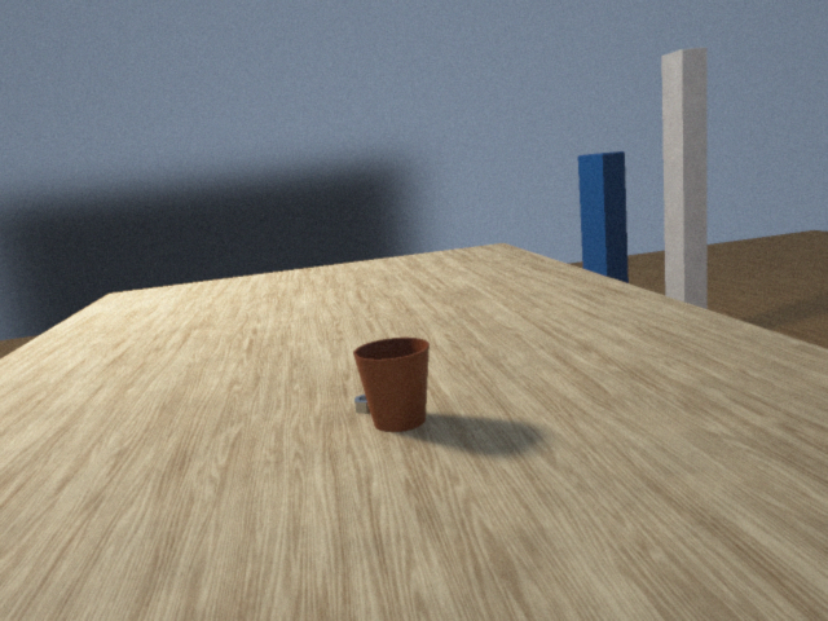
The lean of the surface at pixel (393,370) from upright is 8°.
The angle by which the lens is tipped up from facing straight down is 77°.
